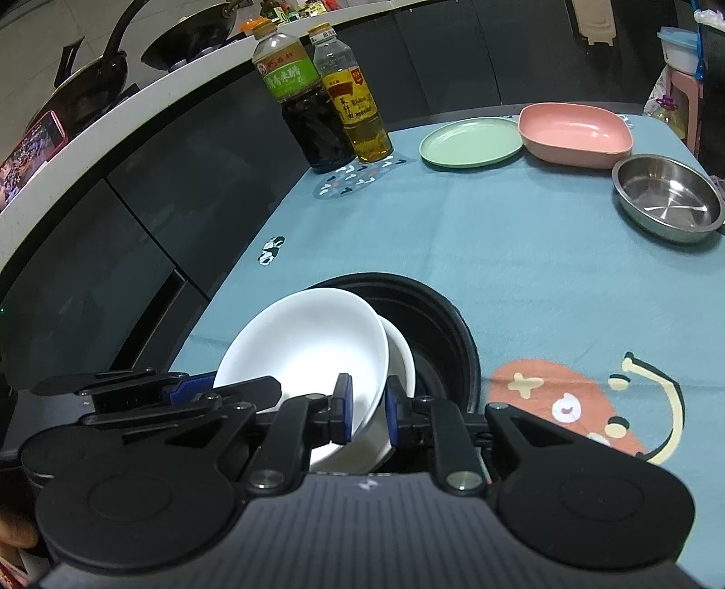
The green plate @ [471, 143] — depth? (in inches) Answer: Around 15.2 inches.
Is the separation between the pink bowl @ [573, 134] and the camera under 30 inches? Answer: Yes.
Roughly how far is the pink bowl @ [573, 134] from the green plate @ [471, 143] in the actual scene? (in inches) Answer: Around 5.4 inches.
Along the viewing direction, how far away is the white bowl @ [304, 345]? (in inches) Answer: Around 7.1 inches.
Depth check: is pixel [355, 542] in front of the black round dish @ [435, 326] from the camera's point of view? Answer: Yes.
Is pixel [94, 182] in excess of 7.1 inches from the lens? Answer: Yes.
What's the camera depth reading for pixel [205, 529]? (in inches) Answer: Around 1.5 inches.
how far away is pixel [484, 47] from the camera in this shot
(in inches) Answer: Around 45.8 inches.
